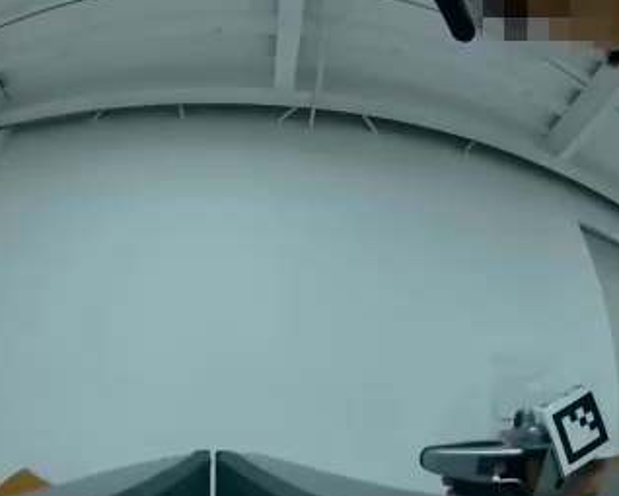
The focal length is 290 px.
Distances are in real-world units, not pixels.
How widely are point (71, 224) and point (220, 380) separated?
3.305ft

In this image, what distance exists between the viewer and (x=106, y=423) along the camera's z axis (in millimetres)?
706

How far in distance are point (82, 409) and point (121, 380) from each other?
0.614ft

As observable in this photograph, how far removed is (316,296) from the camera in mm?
1132

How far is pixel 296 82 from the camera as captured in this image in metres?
1.52

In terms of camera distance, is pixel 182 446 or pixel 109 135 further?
pixel 109 135

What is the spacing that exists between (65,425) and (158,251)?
0.78m

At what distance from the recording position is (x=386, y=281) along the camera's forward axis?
4.049 ft

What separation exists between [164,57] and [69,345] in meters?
1.53

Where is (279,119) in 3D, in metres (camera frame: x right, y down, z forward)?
(-0.138, -0.714, 1.632)

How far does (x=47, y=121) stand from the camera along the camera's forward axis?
1.42 meters

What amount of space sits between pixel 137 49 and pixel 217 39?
1.410 feet

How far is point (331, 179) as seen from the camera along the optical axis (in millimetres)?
1467

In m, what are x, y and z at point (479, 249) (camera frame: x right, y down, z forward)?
(0.824, -0.013, 1.446)

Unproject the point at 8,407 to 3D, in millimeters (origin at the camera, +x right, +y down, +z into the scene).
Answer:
(-1092, 573, 602)

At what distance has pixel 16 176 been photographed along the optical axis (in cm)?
115.2

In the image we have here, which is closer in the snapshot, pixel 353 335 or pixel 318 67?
pixel 353 335

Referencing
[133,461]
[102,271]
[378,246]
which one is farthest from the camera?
[378,246]

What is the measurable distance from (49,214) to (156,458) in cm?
124.1

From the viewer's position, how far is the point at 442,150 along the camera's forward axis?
1.79 meters

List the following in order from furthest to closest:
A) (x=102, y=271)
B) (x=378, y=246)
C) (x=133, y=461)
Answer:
(x=378, y=246) → (x=102, y=271) → (x=133, y=461)

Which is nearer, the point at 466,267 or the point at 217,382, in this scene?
the point at 217,382

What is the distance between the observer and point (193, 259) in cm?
110.5
